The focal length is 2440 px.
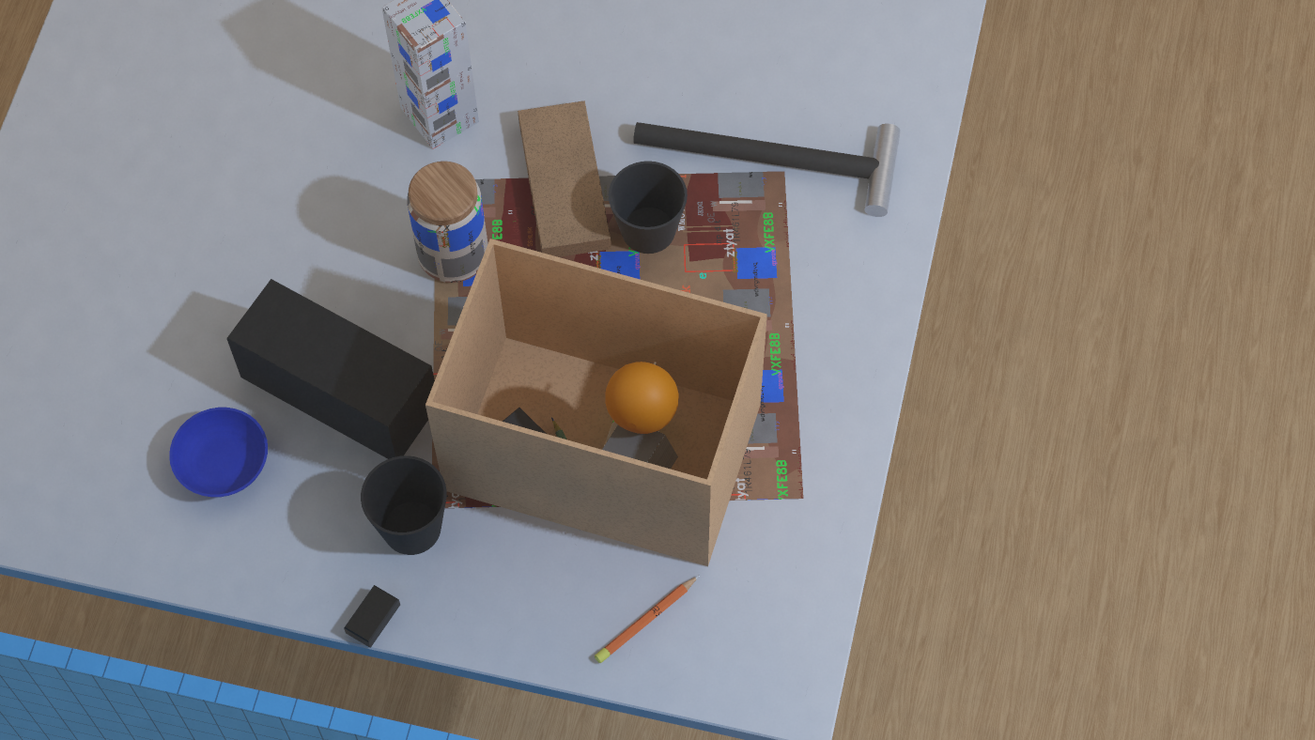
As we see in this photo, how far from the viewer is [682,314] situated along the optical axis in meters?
2.550

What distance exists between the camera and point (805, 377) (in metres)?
2.717

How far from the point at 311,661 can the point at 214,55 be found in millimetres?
954

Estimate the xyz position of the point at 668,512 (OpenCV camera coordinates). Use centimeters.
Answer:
(1.1, 14.6, 251.6)

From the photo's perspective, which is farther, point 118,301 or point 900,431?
point 900,431

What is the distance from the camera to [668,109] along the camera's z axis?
2870mm

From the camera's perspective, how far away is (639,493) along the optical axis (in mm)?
2495

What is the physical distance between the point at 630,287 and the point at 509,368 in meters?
0.246

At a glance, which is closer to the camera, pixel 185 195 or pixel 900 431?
pixel 185 195

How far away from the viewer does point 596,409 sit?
269.6cm

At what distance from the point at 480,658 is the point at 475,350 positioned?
12.82 inches

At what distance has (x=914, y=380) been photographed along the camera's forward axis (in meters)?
3.633

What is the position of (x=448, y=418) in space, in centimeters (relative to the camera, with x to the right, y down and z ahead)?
(-21.1, 4.9, 247.3)

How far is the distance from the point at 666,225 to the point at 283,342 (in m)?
0.440

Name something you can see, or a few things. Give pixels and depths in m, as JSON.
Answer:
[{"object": "bowl", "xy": [218, 452], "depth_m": 2.677}, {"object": "pencil", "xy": [643, 621], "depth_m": 2.582}]

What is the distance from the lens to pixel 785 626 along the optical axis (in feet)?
8.494

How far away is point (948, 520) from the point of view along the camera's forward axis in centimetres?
353.5

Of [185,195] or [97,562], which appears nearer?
[97,562]
